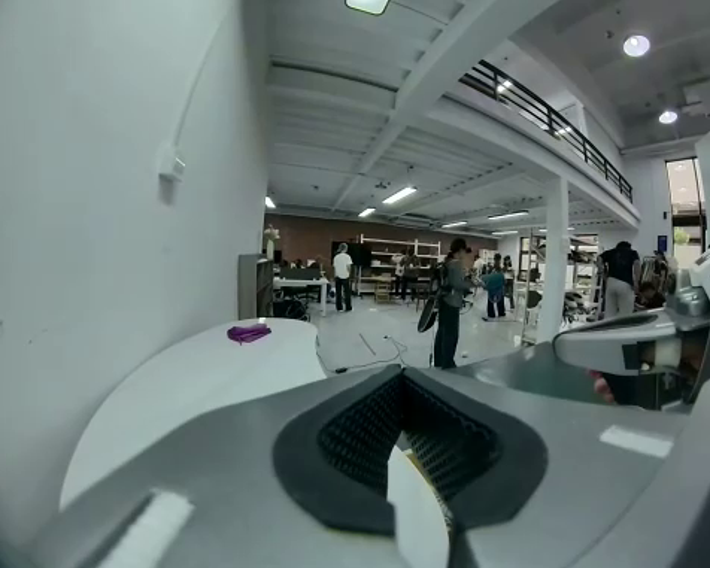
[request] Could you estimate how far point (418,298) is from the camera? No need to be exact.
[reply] 5.3 m.
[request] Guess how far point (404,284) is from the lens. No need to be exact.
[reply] 5.4 m.
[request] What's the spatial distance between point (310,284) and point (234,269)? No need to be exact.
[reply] 3.2 m.
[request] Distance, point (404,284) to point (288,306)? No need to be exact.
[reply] 3.7 m.
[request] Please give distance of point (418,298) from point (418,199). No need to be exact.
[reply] 2.4 m.
